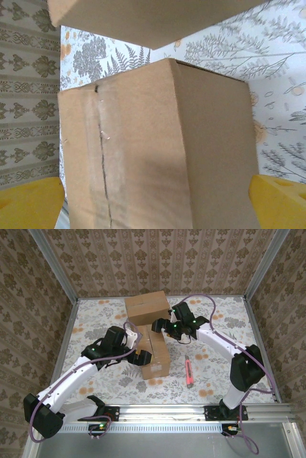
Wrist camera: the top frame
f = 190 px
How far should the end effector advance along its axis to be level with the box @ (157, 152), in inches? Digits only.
0.6
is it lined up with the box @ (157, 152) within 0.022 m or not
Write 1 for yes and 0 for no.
1
